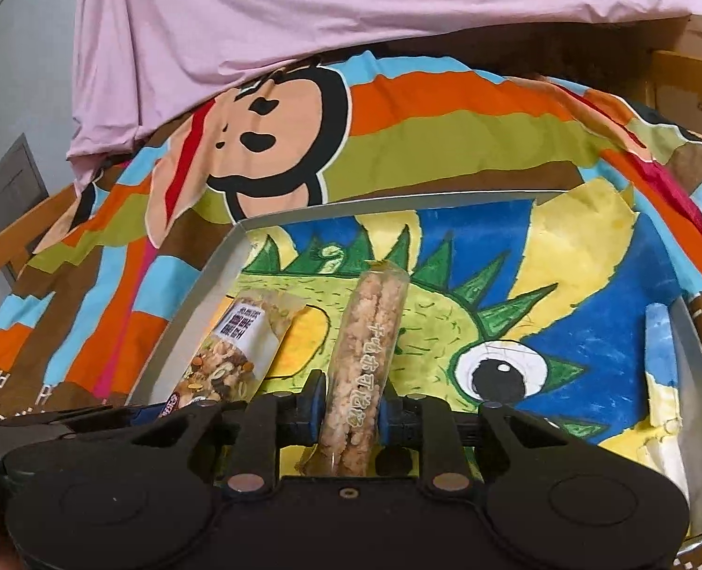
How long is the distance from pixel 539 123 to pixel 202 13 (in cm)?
64.1

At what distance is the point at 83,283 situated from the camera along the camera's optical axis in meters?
0.348

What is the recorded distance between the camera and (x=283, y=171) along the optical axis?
0.373 m

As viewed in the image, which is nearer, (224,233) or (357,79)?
(224,233)

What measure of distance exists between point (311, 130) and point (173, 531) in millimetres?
409

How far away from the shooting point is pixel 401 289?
0.133 meters

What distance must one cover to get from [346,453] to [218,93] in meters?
0.579

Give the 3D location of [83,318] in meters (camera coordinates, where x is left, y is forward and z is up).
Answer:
(0.303, 0.310, -0.035)

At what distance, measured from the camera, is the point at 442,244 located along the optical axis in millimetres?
277

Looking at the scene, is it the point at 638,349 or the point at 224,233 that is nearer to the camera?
the point at 638,349

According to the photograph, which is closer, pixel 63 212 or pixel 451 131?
pixel 451 131

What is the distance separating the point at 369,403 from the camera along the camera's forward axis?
0.111 meters

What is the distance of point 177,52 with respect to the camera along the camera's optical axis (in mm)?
532

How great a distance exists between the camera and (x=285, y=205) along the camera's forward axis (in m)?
0.358

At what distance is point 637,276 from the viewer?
174mm

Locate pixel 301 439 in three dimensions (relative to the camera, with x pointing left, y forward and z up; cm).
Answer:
(1.4, 9.3, -4.4)

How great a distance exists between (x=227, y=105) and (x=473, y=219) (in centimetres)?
40.0
